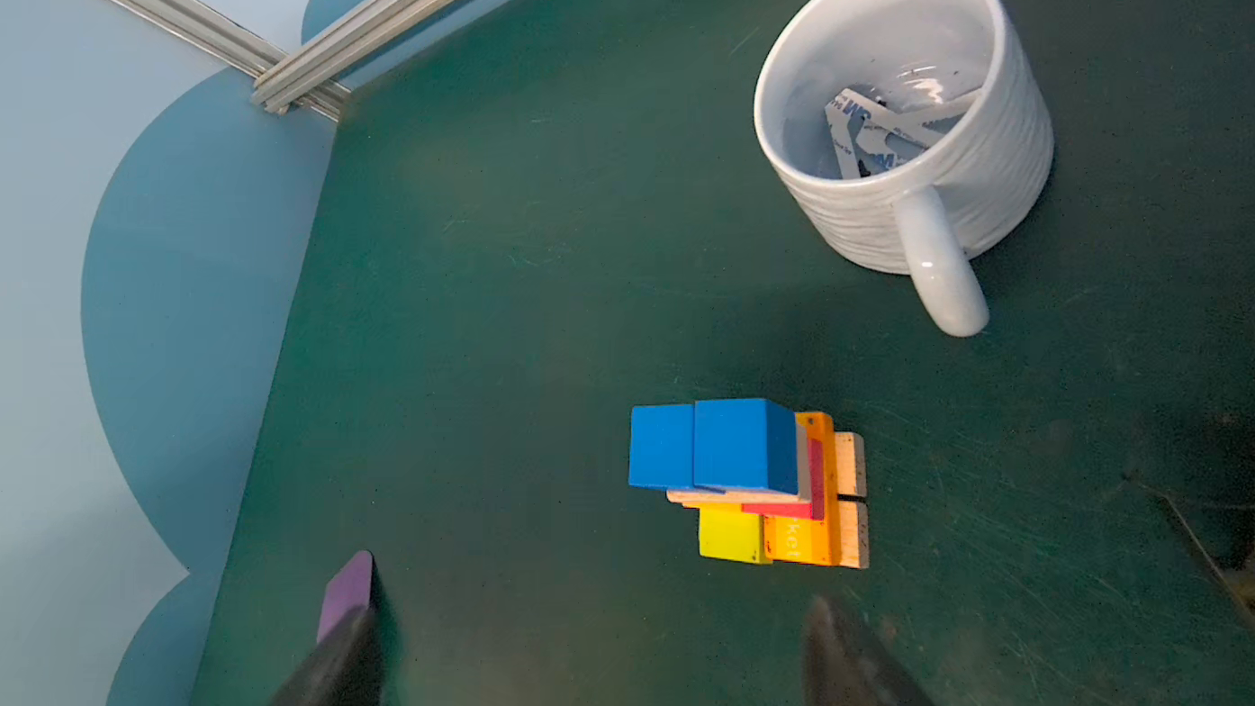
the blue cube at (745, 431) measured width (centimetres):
4
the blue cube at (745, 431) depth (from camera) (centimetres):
22
